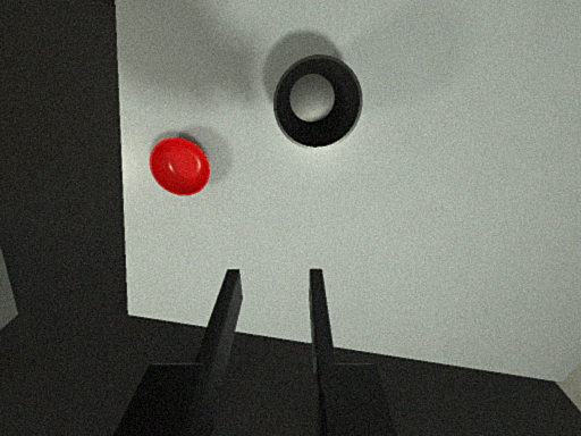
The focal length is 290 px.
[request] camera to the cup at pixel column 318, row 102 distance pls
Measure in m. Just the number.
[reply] 0.386
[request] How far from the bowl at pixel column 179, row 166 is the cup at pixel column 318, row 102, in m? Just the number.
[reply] 0.216
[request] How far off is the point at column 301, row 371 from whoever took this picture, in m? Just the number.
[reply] 1.751
